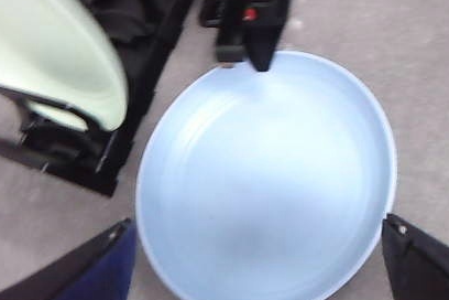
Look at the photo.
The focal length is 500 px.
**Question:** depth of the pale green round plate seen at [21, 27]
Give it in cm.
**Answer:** 42.0

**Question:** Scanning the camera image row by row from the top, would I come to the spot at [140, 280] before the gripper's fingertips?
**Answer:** no

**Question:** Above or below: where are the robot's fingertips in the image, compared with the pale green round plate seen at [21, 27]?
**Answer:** below

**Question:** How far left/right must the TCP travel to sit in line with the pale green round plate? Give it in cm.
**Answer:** left: 19.9

